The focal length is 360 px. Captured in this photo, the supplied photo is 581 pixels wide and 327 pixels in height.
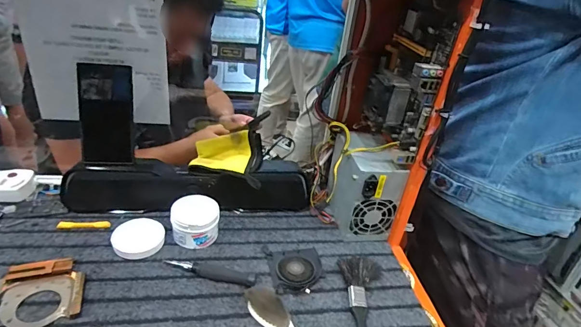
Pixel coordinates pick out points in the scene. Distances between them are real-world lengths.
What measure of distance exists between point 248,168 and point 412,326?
14.19 inches

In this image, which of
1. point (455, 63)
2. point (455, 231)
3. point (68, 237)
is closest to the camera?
point (455, 63)

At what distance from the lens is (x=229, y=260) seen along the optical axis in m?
0.588

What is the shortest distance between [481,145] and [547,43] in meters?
0.176

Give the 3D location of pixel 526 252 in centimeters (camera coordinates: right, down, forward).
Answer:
(41.5, 15.6, 64.1)

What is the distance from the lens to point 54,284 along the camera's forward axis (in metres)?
0.504

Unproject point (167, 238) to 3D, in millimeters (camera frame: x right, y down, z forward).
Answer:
(-203, 123, 601)

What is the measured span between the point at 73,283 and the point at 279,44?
5.747 feet

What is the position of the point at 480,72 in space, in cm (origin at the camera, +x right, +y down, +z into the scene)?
(30.9, -14.8, 59.4)

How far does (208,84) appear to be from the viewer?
1.160 metres

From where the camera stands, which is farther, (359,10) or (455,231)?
(455,231)

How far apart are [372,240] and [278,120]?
1.983m

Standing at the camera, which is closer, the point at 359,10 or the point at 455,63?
the point at 455,63

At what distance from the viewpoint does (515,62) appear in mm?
556

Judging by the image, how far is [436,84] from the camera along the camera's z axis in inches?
20.05

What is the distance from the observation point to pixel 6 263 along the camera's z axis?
0.531m

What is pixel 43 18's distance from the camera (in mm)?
591

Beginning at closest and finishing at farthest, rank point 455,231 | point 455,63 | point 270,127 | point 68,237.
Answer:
point 455,63, point 68,237, point 455,231, point 270,127

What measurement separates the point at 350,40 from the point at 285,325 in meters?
0.474

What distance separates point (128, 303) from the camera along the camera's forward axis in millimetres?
499

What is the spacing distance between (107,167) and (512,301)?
74.8 cm

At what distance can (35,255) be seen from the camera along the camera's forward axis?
0.551 metres

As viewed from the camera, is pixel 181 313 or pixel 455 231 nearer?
pixel 181 313
